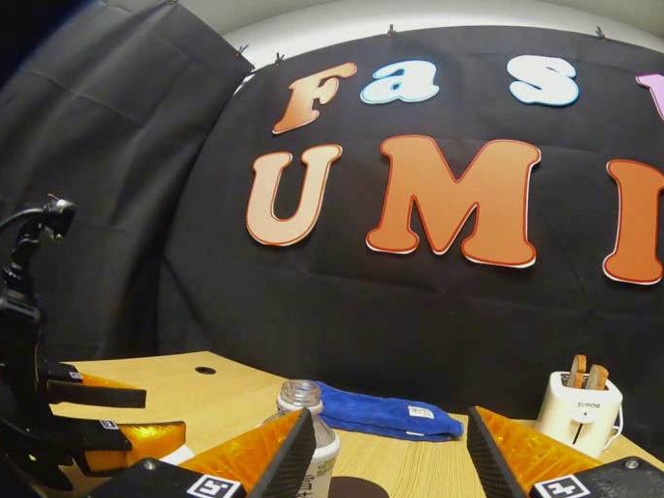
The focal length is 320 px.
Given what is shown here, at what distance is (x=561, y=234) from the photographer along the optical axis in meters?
0.474

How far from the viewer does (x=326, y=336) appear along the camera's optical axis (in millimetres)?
686

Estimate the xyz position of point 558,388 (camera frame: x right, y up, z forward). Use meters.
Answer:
(0.315, -0.223, 0.312)

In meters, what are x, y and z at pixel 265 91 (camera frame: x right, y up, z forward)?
(-0.332, 0.808, 1.221)

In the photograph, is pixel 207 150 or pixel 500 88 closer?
pixel 500 88

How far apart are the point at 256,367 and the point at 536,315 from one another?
69.7 cm

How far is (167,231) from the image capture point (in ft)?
3.529

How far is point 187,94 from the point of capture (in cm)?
114.9

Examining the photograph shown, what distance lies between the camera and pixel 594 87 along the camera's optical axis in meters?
0.491

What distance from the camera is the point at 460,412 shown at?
1.693 feet

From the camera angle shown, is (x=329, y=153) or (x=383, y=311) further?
(x=329, y=153)

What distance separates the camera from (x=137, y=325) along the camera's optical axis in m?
0.908

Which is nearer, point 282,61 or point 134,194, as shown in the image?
point 134,194

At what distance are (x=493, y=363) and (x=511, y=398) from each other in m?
0.098

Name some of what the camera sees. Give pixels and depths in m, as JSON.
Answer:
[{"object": "toaster", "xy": [580, 412], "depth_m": 0.252}]

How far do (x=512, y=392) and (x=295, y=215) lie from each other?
69.8cm

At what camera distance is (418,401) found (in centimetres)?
56.0

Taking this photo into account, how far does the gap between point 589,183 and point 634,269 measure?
220 millimetres
